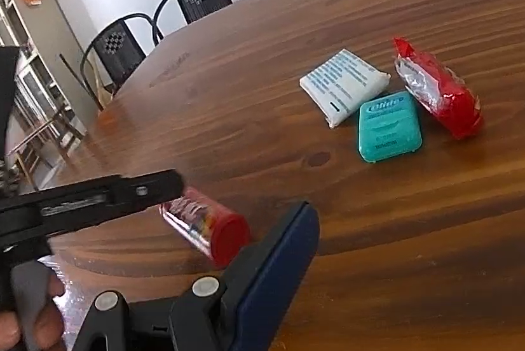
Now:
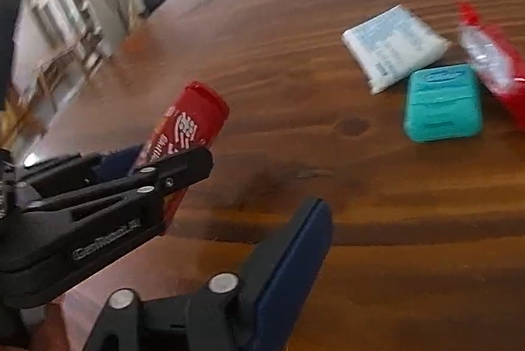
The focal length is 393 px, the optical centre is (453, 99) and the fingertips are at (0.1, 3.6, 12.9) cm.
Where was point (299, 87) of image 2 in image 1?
[266, 133]
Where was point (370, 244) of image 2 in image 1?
[338, 252]
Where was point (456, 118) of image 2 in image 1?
[399, 137]
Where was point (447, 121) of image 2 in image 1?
[392, 141]
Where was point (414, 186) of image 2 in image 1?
[372, 199]
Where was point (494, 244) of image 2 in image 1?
[443, 234]
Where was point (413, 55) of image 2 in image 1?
[360, 90]
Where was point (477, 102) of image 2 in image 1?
[416, 121]
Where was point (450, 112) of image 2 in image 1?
[394, 133]
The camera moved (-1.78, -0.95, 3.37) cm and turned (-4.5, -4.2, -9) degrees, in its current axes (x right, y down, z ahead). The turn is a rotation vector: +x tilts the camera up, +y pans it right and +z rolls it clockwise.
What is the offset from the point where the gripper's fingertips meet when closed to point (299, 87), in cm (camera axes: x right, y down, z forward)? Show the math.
Match in image 1: (266, 133)
Lens distortion: too large to triangulate
Depth ≈ 27.4 cm
Right of the camera ≈ -11.3 cm
Down from the camera ≈ -0.9 cm
Offset = (right, down, depth) − fingertips = (-11.3, -0.9, 27.4) − (0.1, 3.6, 12.9) = (-11.4, -4.5, 14.5) cm
Would the fingertips close on that exact spot? no
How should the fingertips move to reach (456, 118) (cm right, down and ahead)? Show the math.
Match in image 1: (399, 137)
Lens distortion: small
Corrected for the turn = (399, 137) rotated by (4.5, 4.2, 9) degrees = (425, 99)
Shift in x = 425 − 456 = -31 px
Pixels from centre = 425 − 453 = -28 px
Depth = (focal length × move right − pixels from centre × move ahead) ÷ shift = (393 × (-1.78) − (-28) × 3.37) ÷ (-31) = (-699.54 − (-94.36)) ÷ (-31) = -605.18 ÷ (-31) = 19.5 cm
Right of the camera = (x − centre x) × depth ÷ focal length = (456 − 453) × 19.5 ÷ 393 = 0.1 cm
Down from the camera = (y − centre y) × depth ÷ focal length = (118 − 99) × 19.5 ÷ 393 = 0.9 cm
Offset = (right, down, depth) − fingertips = (0.1, 0.9, 19.5) − (0.1, 3.6, 12.9) = (0.0, -2.7, 6.6) cm
Would the fingertips close on that exact spot? no
